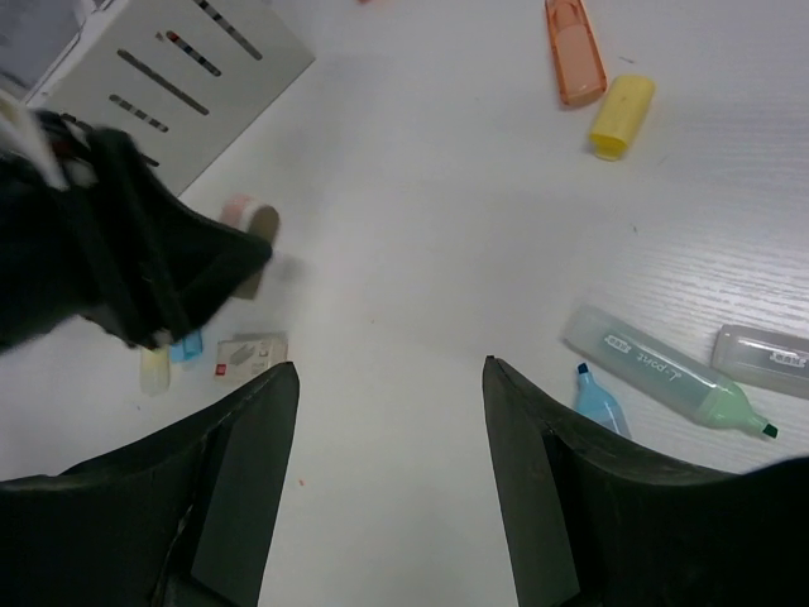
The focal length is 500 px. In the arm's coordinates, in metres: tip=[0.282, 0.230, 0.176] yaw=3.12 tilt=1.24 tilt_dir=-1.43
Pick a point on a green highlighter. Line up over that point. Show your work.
Green highlighter: pixel (664, 367)
Going straight down, the gripper lands at: (517, 418)
Error right in the picture ≈ 0.078 m
Error up in the picture ≈ 0.019 m
Picture right, in the arm's axes = (cos(yaw), sin(yaw)) = (cos(3.12), sin(3.12)) = (-1.000, 0.022)
Picture up, in the arm's axes = (-sin(yaw), cos(yaw)) = (-0.022, -1.000)
Move = error right × picture right + error up × picture up = 0.078 × (-1.000, 0.022) + 0.019 × (-0.022, -1.000) = (-0.078, -0.017) m
Target = tip + move = (0.282, 0.230) + (-0.078, -0.017) = (0.204, 0.213) m
Distance to move = √((-0.078)² + (-0.017)²) = 0.080 m
Lined up before moving (within 0.02 m)? 0.080 ≥ 0.02, so no
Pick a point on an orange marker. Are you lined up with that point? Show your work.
Orange marker: pixel (571, 52)
Going straight down, the gripper lands at: (517, 418)
Error right in the picture ≈ 0.058 m
Error up in the picture ≈ 0.212 m
Picture right, in the arm's axes = (cos(yaw), sin(yaw)) = (cos(3.12), sin(3.12)) = (-1.000, 0.022)
Picture up, in the arm's axes = (-sin(yaw), cos(yaw)) = (-0.022, -1.000)
Move = error right × picture right + error up × picture up = 0.058 × (-1.000, 0.022) + 0.212 × (-0.022, -1.000) = (-0.063, -0.211) m
Target = tip + move = (0.282, 0.230) + (-0.063, -0.211) = (0.219, 0.019) m
Distance to move = √((-0.063)² + (-0.211)²) = 0.220 m
Lined up (within 0.02 m)? 0.220 ≥ 0.02, so no
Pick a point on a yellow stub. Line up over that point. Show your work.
Yellow stub: pixel (622, 116)
Going straight down, the gripper lands at: (517, 418)
Error right in the picture ≈ 0.079 m
Error up in the picture ≈ 0.157 m
Picture right, in the arm's axes = (cos(yaw), sin(yaw)) = (cos(3.12), sin(3.12)) = (-1.000, 0.022)
Picture up, in the arm's axes = (-sin(yaw), cos(yaw)) = (-0.022, -1.000)
Move = error right × picture right + error up × picture up = 0.079 × (-1.000, 0.022) + 0.157 × (-0.022, -1.000) = (-0.082, -0.155) m
Target = tip + move = (0.282, 0.230) + (-0.082, -0.155) = (0.200, 0.075) m
Distance to move = √((-0.082)² + (-0.155)²) = 0.175 m
Lined up before moving (within 0.02 m)? 0.175 ≥ 0.02, so no
